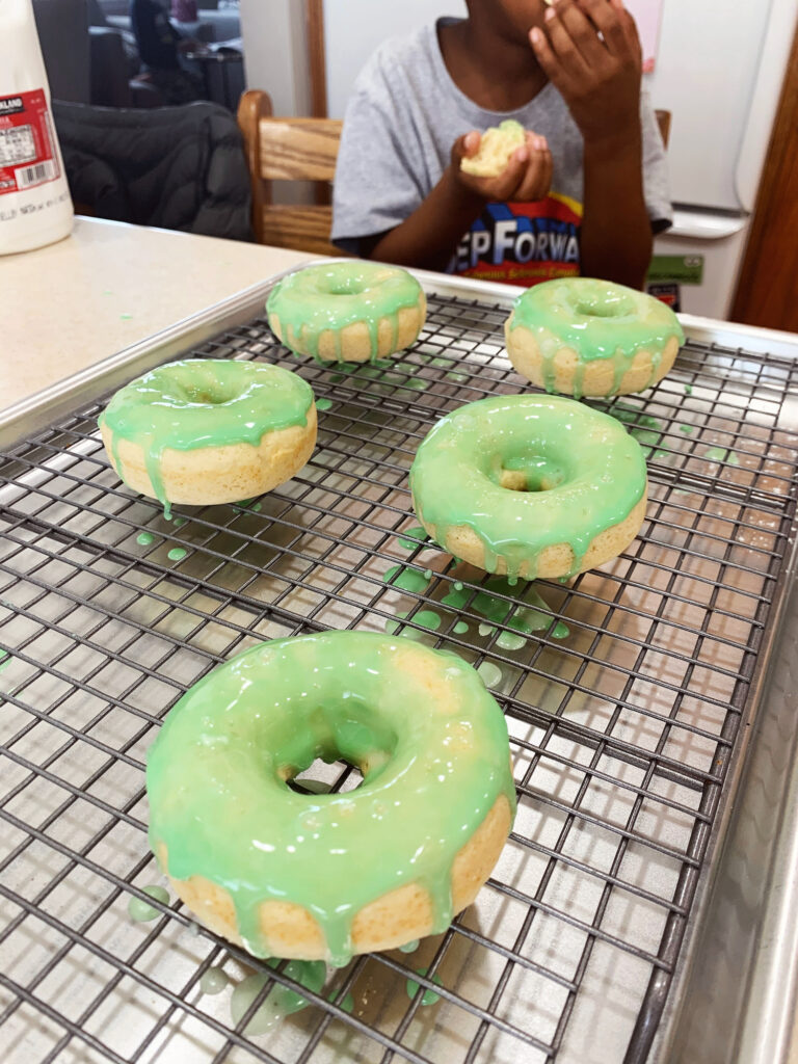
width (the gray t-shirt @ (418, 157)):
1.1 feet
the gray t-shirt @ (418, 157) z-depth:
4.0 feet
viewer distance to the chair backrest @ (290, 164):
4.5 feet
